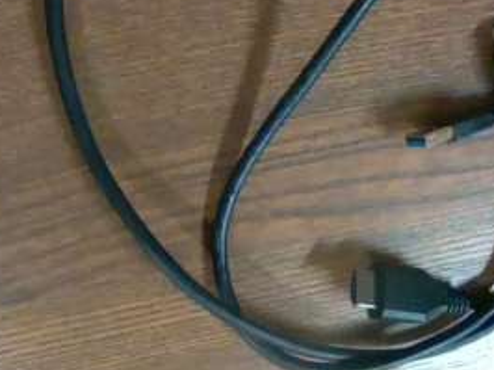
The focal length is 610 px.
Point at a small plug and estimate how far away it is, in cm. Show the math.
Position in the image: (400, 292)
Edges: (407, 320), (413, 268)
Apparent size = sqrt((413 - 407)^2 + (320 - 268)^2) = 52 px
Physical size: about 2.0 cm
Depth = focal length * physical size / apparent size = 610 * 2.0 / 52 = 23.5 cm
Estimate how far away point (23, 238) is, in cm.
20.7
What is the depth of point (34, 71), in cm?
19.9
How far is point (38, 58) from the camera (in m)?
0.198
